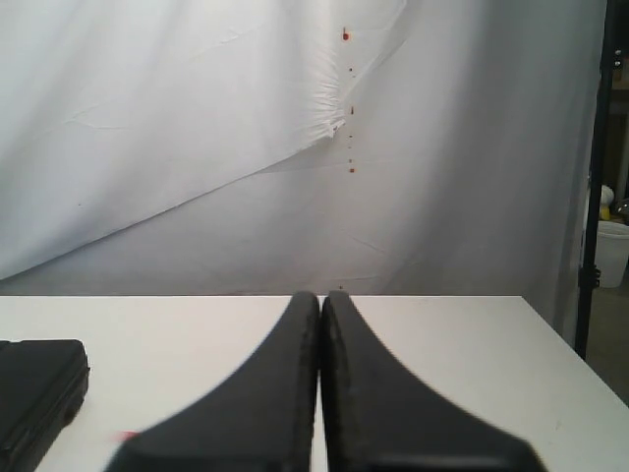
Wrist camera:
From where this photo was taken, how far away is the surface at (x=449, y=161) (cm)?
94
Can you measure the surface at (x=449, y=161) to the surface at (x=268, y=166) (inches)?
14
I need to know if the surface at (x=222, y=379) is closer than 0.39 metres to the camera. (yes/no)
no
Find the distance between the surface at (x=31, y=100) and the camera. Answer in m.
0.87
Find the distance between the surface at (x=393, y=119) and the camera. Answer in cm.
91
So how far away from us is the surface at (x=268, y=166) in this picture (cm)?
93
